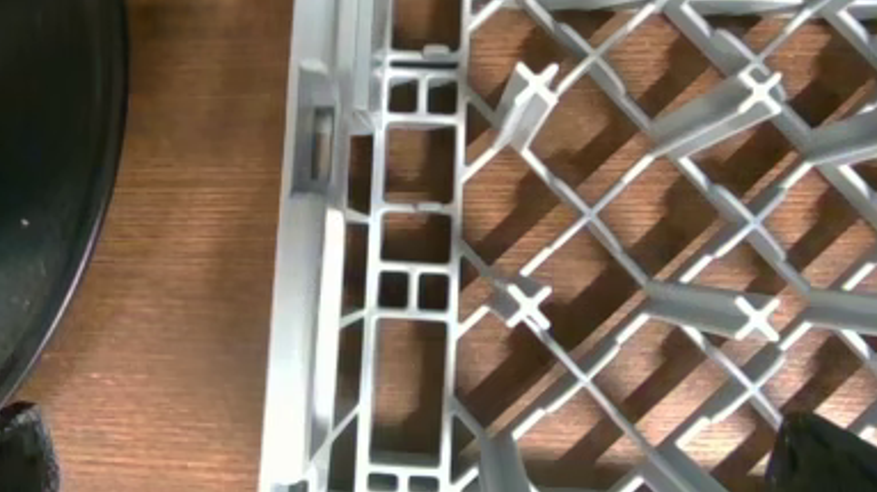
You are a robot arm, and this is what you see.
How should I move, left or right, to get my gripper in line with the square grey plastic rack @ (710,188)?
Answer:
Right.
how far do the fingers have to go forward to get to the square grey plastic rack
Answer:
0.154 m.
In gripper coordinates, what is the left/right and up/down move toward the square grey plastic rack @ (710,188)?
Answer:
Right 0.103 m, down 0.037 m.
